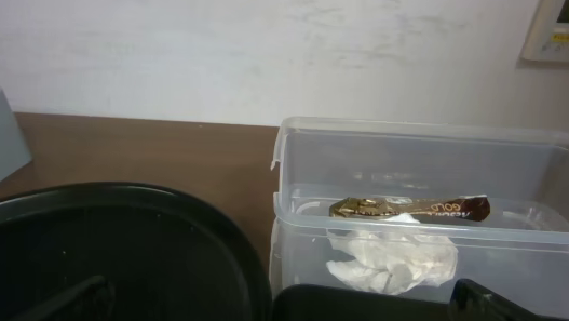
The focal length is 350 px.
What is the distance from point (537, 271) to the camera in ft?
0.786

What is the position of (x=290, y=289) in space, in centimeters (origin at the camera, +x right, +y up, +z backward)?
(0.5, -9.4, -25.4)

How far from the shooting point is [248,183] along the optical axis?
46.1 centimetres

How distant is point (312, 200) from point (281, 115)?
241 millimetres

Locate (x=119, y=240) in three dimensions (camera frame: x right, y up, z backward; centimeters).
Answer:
(-16.6, -8.1, -34.9)

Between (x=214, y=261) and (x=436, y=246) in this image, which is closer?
(x=436, y=246)

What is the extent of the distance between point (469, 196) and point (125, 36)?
561mm

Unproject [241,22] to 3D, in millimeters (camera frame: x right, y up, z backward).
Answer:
(-68, 217, -551)

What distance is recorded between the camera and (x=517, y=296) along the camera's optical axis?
0.256 m

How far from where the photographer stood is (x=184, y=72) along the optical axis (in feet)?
1.955

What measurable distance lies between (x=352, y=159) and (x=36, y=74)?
58.0 centimetres

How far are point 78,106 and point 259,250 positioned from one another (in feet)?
1.616

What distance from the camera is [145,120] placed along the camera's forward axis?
24.86 inches

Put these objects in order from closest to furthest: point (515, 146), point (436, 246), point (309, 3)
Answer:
1. point (436, 246)
2. point (515, 146)
3. point (309, 3)

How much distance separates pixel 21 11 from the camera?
56.3 cm

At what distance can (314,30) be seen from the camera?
1.807 feet

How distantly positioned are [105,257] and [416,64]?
1.683ft

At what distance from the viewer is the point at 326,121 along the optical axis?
383mm

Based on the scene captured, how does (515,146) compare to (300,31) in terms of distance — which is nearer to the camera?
(515,146)

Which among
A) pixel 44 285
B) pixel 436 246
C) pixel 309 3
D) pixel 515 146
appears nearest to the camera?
pixel 436 246

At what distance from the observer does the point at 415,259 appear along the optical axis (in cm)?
25.5

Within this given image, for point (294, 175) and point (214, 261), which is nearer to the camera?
point (214, 261)

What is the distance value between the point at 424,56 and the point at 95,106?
1.892 feet
